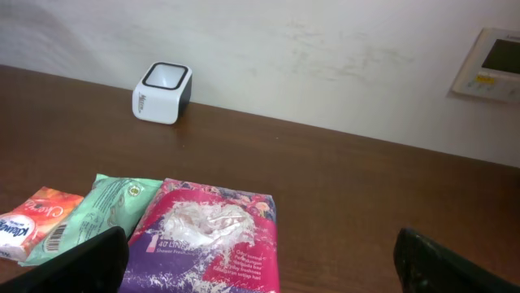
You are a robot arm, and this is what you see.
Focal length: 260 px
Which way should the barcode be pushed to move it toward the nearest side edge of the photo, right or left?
left
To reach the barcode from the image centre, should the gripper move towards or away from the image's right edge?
away from
